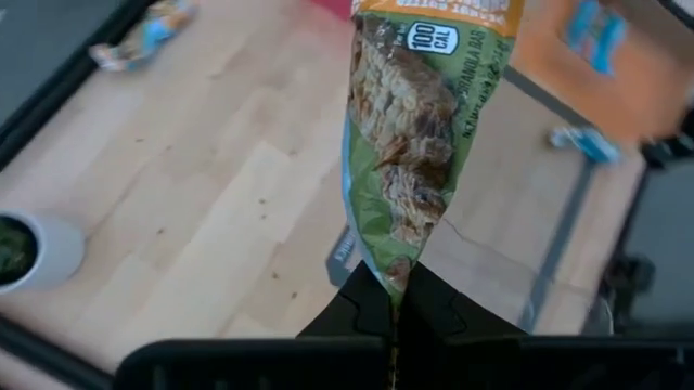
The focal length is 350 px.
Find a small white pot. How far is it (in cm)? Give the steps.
Pixel: (59, 237)
Edges: (42, 216), (42, 288)
Span in the image = 288 − 216 = 72 px
Physical span ≈ 7.3 cm
Distance from the camera = focal length × physical span / span in the image = 350 × 7.3 / 72 = 35.5 cm
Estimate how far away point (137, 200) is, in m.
0.402
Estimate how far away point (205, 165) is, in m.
0.425
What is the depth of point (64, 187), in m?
0.389
